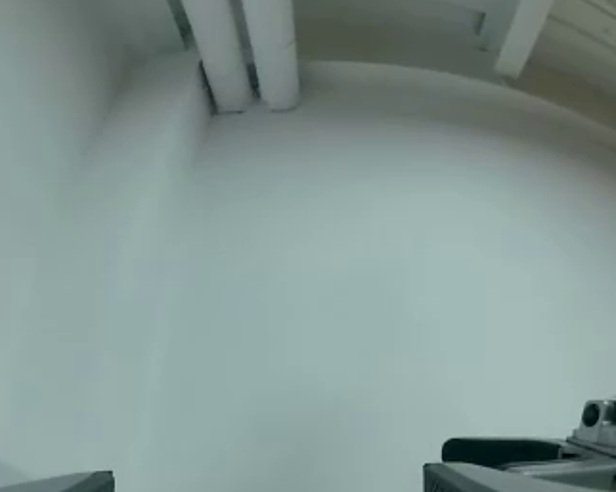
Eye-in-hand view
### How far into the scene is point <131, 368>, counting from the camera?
It's 69.9 centimeters away.

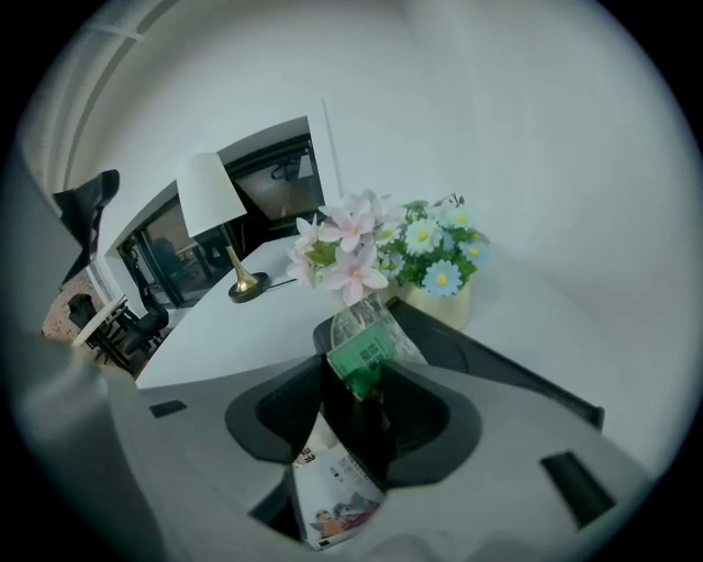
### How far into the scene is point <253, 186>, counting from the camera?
It's 111.1 centimeters away.

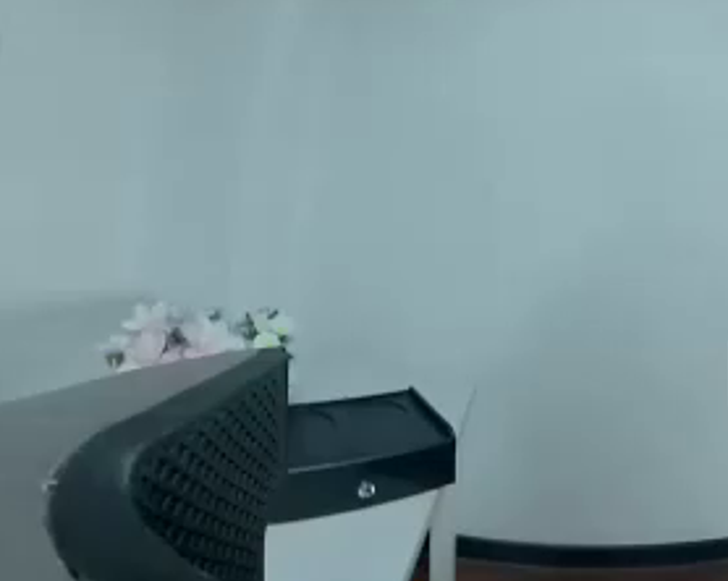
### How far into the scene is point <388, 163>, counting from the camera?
It's 108.4 centimeters away.

